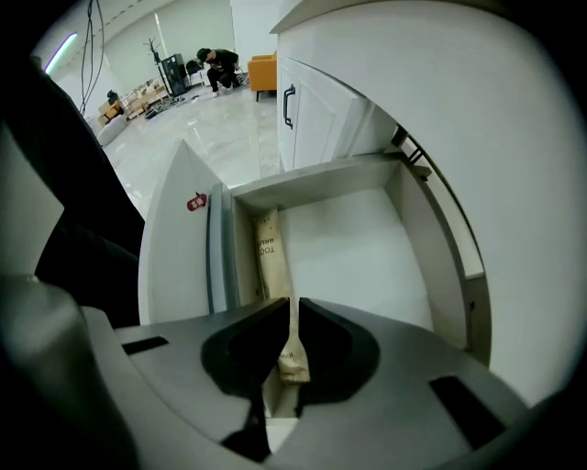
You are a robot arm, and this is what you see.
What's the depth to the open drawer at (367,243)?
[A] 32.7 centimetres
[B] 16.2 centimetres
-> [B] 16.2 centimetres
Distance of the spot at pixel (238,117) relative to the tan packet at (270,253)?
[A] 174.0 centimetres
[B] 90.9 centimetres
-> [A] 174.0 centimetres
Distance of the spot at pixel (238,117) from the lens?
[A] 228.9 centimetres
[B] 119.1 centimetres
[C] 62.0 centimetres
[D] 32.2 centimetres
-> [B] 119.1 centimetres
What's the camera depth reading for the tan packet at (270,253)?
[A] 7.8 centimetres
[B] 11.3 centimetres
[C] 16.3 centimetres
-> [C] 16.3 centimetres
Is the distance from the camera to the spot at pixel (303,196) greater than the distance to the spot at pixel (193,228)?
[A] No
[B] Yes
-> [B] Yes
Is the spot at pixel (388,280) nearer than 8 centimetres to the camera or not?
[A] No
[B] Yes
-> [A] No
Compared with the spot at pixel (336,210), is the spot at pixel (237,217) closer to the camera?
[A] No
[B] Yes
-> [B] Yes
